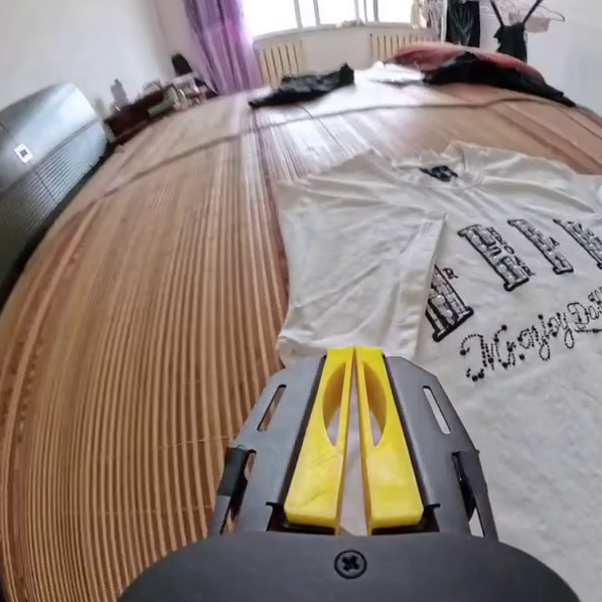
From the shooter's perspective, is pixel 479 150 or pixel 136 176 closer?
pixel 479 150

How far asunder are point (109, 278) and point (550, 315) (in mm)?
1018

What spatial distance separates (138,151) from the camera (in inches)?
66.12

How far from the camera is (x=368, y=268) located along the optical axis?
49.5 centimetres

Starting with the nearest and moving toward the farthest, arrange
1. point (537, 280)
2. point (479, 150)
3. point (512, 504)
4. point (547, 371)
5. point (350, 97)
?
1. point (512, 504)
2. point (547, 371)
3. point (537, 280)
4. point (479, 150)
5. point (350, 97)

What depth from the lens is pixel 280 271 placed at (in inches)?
22.07

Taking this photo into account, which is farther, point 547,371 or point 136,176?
point 136,176

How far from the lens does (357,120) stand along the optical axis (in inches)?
40.45

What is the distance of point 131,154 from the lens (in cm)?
171.6

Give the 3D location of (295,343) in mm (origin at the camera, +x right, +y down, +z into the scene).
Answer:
(-9, 62, 417)

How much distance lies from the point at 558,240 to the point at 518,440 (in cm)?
48.8

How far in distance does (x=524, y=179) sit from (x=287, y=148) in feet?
2.496

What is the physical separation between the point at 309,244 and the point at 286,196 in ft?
0.718

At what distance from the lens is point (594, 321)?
32.8 centimetres

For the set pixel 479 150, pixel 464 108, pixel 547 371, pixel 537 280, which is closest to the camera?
pixel 547 371

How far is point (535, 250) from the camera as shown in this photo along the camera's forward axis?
1.499 feet

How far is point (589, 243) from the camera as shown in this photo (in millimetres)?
436

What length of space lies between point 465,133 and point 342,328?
3.106ft

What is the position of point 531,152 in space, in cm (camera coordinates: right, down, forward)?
(76.1, -56.8, 72.1)

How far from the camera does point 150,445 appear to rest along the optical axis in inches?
15.36

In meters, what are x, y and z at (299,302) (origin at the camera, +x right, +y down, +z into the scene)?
(-0.003, 0.002, 0.481)

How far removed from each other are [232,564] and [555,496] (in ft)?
1.308

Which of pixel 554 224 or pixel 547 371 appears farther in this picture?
pixel 554 224
